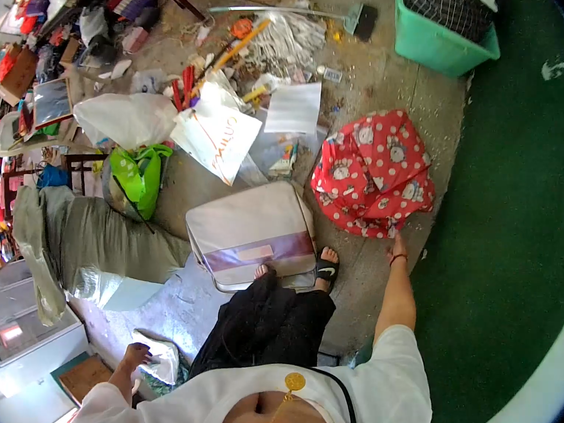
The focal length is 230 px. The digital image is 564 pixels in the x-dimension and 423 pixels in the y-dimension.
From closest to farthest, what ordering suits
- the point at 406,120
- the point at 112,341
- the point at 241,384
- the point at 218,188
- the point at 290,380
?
1. the point at 290,380
2. the point at 241,384
3. the point at 406,120
4. the point at 218,188
5. the point at 112,341

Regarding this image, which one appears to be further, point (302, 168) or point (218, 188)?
point (218, 188)

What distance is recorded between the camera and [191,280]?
134.2cm

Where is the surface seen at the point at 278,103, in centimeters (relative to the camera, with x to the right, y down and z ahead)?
(-1.4, -52.8, 103.0)

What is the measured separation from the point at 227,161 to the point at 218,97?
13.38 inches

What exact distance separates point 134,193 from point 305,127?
944 mm

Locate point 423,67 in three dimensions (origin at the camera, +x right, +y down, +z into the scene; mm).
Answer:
(802, -800, 898)

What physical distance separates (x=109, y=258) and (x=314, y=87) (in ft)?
4.508

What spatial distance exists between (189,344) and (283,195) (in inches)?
54.80

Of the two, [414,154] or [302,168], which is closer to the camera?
[414,154]

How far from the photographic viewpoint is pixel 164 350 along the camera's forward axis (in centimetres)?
148.8

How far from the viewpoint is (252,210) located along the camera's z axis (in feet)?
3.433

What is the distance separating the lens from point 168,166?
4.137 feet

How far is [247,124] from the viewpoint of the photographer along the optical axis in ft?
3.477

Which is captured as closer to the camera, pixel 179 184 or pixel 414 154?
pixel 414 154

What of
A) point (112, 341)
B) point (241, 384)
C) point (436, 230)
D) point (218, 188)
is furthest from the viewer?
point (112, 341)

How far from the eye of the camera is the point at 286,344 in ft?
1.877

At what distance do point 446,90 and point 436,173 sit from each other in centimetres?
51.1

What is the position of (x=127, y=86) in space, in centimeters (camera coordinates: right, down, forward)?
(-133.6, -109.3, 141.9)

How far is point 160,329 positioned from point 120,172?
130.4 cm

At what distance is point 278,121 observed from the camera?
3.405 feet

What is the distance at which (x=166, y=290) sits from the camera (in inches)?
54.96

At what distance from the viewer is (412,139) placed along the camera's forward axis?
774mm
